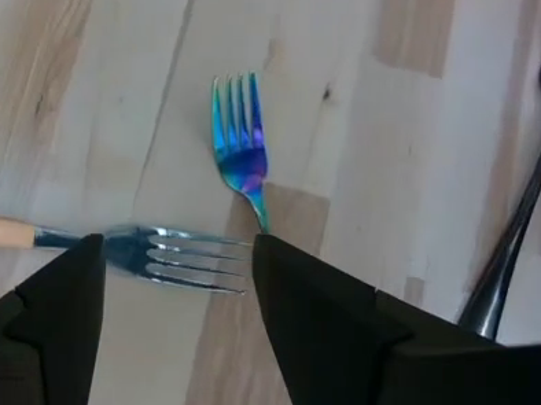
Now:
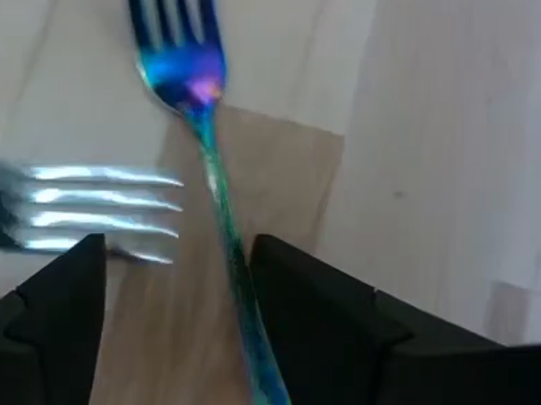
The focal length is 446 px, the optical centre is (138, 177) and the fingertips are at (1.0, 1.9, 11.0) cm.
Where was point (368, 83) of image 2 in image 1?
[343, 166]
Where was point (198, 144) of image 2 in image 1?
[251, 210]
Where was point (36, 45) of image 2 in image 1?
[150, 143]
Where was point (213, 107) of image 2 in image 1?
[261, 188]
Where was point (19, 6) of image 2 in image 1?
[138, 115]
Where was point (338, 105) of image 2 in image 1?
[327, 179]
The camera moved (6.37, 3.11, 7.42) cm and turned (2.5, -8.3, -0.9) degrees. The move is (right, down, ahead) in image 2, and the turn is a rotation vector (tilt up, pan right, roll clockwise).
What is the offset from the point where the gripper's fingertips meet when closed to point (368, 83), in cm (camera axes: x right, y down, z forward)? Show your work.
Same point in image 1: (343, 166)
Lens distortion: small
Without the rotation = (343, 166) rotated by (-2.5, 8.3, 0.9) degrees = (427, 189)
Disparity in y = 189 − 83 = 106 px
Pixels from centre = 189 − 177 = 12 px
Depth = (focal length × move down − pixels from centre × move ahead) ÷ disparity = (446 × 3.11 − 12 × 7.42) ÷ 106 = (1387.06 − 89.04) ÷ 106 = 1298.02 ÷ 106 = 12.2 cm
Right of the camera = (x − centre x) × depth ÷ focal length = (368 − 138) × 12.2 ÷ 446 = 6.3 cm
Down from the camera = (y − centre y) × depth ÷ focal length = (83 − 177) × 12.2 ÷ 446 = -2.6 cm
Offset = (right, down, depth) − fingertips = (6.3, -2.6, 12.2) − (1.0, 1.9, 11.0) = (5.3, -4.5, 1.2) cm
Would the fingertips close on that exact spot? no
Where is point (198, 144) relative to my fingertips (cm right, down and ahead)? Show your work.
Same point in image 1: (251, 210)
Lens distortion: small
Without the rotation = (251, 210) rotated by (-2.5, 8.3, 0.9) degrees = (323, 234)
Disparity in x = 323 − 198 = 125 px
Pixels from centre = 323 − 138 = 185 px
Depth = (focal length × move right − pixels from centre × move ahead) ÷ disparity = (446 × 6.37 − 185 × 7.42) ÷ 125 = (2841.02 − 1372.7) ÷ 125 = 1468.32 ÷ 125 = 11.7 cm
Right of the camera = (x − centre x) × depth ÷ focal length = (198 − 138) × 11.7 ÷ 446 = 1.6 cm
Down from the camera = (y − centre y) × depth ÷ focal length = (144 − 177) × 11.7 ÷ 446 = -0.9 cm
Offset = (right, down, depth) − fingertips = (1.6, -0.9, 11.7) − (1.0, 1.9, 11.0) = (0.6, -2.8, 0.7) cm
Would the fingertips close on that exact spot? no
